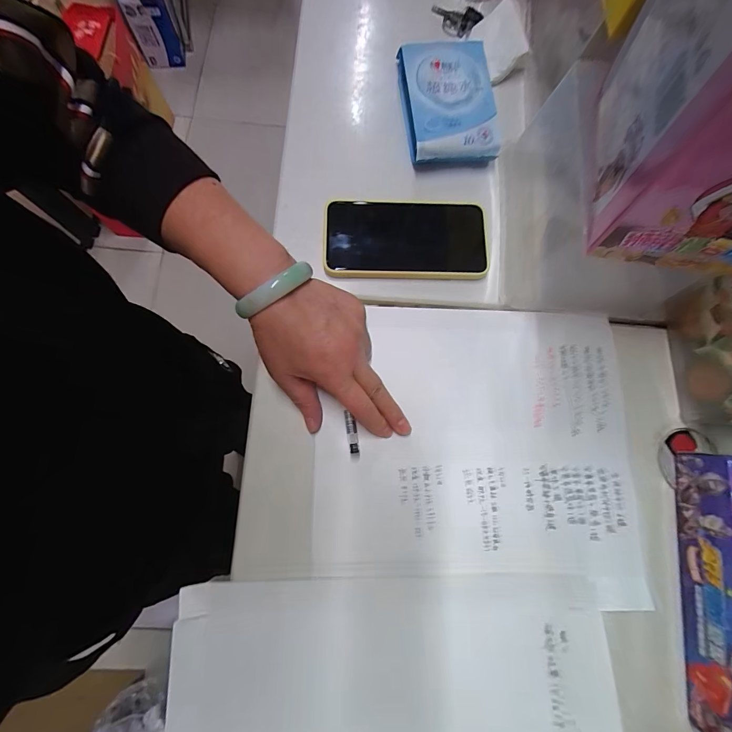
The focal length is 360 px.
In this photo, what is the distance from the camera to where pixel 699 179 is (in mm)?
173

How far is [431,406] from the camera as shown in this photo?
0.329 meters

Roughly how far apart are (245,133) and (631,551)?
5.190 ft

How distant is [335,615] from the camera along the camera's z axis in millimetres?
286

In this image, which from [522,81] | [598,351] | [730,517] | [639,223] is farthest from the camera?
[522,81]

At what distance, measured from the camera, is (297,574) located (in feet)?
0.934

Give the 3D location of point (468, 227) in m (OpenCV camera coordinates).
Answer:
(0.100, -0.135, 0.348)

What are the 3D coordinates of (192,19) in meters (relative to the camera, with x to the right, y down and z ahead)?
(-0.575, -1.146, 1.185)

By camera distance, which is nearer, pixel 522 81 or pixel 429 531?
pixel 429 531

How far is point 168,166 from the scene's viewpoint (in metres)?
0.255

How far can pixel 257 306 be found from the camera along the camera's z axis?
26.2 centimetres

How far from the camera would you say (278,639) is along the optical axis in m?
0.283

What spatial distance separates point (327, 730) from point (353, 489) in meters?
0.174

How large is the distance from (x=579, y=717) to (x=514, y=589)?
0.293 feet

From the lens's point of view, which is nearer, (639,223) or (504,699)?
(639,223)

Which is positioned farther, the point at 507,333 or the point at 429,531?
the point at 507,333

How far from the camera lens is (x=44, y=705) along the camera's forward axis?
2.719 ft

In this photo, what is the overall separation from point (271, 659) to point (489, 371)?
11.81 inches

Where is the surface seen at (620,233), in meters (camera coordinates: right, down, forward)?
(0.154, -0.080, 0.217)

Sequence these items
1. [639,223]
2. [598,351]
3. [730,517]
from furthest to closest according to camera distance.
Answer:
[598,351] → [730,517] → [639,223]

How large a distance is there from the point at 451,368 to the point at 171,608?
1193mm

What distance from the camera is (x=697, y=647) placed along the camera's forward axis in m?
0.277
